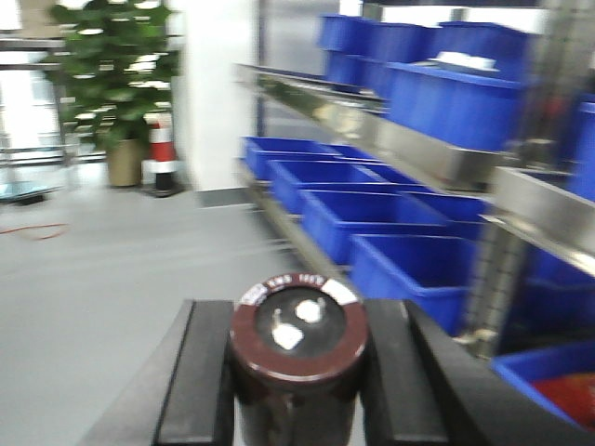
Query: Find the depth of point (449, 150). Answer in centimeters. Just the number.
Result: 98.5
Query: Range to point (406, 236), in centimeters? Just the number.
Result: 153.6
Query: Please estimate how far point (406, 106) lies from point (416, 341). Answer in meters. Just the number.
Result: 1.148
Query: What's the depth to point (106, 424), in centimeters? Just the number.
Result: 7.9
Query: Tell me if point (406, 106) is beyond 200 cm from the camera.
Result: no
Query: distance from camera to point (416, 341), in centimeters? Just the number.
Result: 10.2
